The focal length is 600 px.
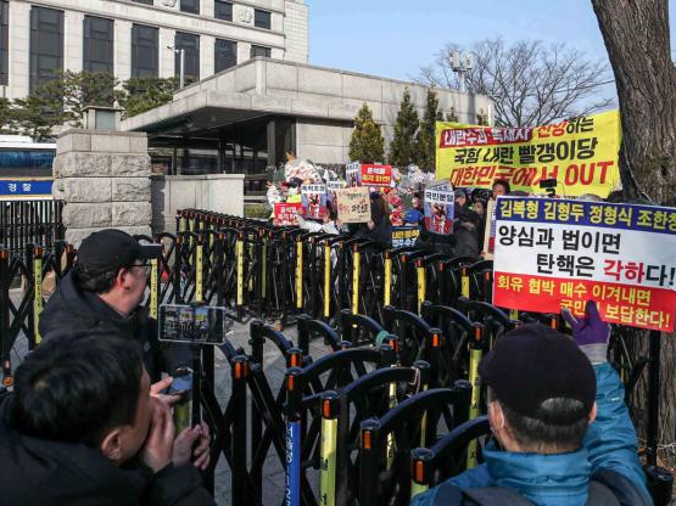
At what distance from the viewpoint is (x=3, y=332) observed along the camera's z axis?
19.7 feet

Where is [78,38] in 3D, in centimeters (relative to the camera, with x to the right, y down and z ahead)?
(-2211, -1832, 5085)

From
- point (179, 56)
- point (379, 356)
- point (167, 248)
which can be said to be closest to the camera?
point (379, 356)

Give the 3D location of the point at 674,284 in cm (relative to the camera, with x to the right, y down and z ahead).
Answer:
(194, 18, 345)

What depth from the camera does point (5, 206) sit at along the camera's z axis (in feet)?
35.6

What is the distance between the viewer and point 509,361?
1.56 metres

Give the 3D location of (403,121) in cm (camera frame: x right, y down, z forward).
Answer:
(249, -499, 2257)

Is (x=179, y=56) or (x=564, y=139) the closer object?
(x=564, y=139)

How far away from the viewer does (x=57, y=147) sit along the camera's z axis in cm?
1162

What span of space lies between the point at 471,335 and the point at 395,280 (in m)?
3.46

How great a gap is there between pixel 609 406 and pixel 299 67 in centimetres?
2039

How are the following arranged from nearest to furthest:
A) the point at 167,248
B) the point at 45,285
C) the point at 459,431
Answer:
the point at 459,431 < the point at 45,285 < the point at 167,248

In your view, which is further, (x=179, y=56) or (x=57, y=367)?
(x=179, y=56)

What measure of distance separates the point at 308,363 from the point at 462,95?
2549 cm

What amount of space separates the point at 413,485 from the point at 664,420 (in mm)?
2830

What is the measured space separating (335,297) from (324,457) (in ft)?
17.4

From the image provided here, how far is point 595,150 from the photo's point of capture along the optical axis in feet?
17.6

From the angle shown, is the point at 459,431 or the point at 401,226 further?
the point at 401,226

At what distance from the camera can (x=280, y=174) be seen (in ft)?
52.9

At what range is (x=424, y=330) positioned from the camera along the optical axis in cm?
369

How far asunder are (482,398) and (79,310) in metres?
2.78

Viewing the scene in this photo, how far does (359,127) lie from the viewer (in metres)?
20.6

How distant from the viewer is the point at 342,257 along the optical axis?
7.31 metres
